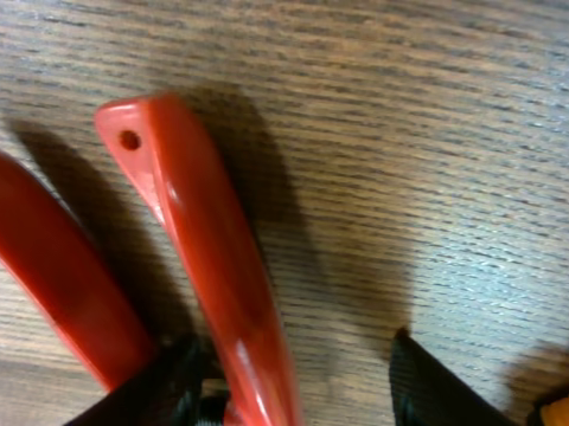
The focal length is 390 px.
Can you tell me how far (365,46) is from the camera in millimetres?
61

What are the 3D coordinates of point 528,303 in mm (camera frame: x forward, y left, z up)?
(85, -55, -20)

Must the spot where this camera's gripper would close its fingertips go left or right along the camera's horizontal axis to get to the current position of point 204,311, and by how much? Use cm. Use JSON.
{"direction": "left", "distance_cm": 1.8}

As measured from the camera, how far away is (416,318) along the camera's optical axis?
0.295 ft

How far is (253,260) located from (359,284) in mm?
27

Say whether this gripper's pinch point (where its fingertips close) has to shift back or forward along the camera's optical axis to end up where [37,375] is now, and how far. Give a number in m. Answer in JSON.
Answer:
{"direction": "forward", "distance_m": 0.020}

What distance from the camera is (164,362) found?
0.076 m

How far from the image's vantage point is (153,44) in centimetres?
6.4

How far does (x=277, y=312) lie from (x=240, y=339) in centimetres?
1.0

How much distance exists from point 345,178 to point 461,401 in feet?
0.140

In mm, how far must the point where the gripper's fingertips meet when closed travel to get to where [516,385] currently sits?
60

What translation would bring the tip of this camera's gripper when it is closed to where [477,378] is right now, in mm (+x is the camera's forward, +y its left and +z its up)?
(4, -48, -9)

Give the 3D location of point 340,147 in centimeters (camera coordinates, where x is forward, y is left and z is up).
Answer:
(7.0, -1.0, 1.2)

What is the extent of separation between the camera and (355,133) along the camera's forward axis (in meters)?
0.068

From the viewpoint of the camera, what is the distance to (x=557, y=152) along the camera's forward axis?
0.066 metres

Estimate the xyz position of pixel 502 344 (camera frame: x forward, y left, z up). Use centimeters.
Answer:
(9.2, -5.3, -3.2)

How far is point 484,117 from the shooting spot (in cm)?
6.5

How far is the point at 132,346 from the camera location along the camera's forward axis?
8.7 cm

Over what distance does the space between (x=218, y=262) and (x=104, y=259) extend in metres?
0.037

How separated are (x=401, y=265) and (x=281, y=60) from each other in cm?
4.8

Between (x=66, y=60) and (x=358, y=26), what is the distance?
49mm

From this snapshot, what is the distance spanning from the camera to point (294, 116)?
6.8 cm
